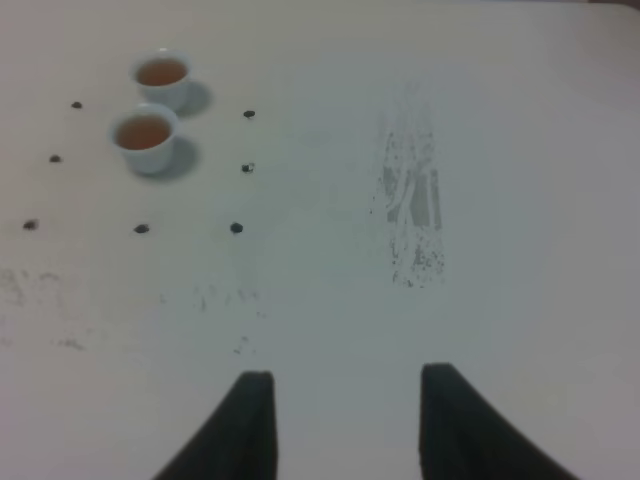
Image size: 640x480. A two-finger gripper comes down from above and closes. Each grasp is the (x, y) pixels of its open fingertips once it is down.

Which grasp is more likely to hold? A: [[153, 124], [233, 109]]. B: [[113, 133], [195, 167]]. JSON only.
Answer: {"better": "B", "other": "finger_hits_object"}

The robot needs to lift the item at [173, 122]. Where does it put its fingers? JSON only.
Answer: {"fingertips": [[102, 164], [196, 142]]}

